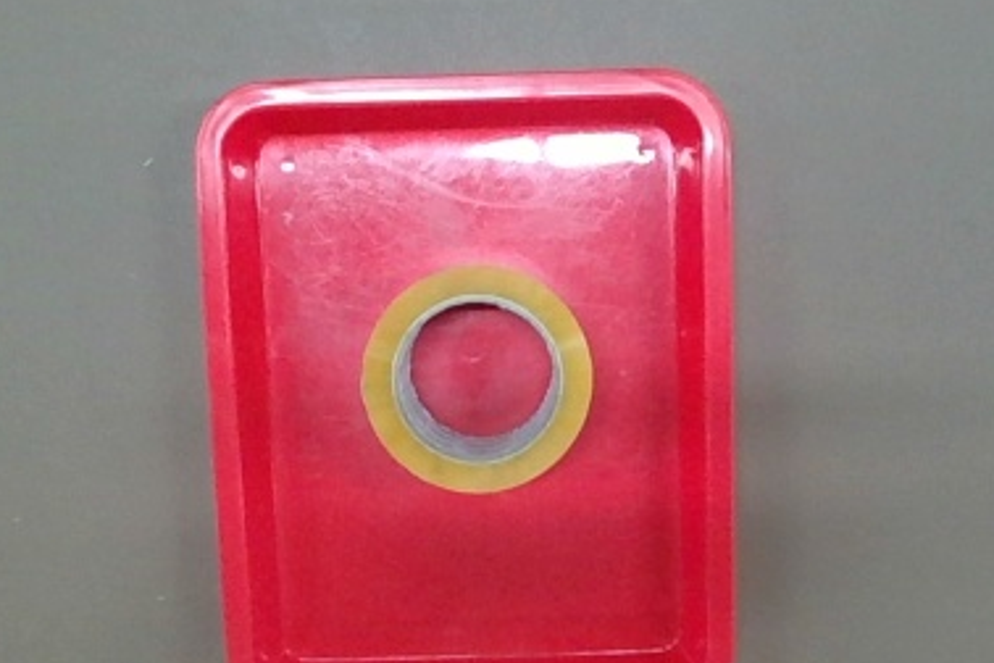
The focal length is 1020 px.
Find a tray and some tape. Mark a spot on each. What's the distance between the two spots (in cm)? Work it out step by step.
Tray: pixel (261, 511), depth ≈ 53.8 cm
Tape: pixel (477, 377), depth ≈ 54.5 cm
Offset in the image plane ≈ 13.4 cm
Depth offset = 54.5 - 53.8 = 0.7 cm
Distance = √(offset in the image plane² + depth offset²) = √(13.4² + 0.7²) = 13.4 cm
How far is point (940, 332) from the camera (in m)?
0.542
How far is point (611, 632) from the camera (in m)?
0.559
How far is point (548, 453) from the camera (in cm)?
50.1
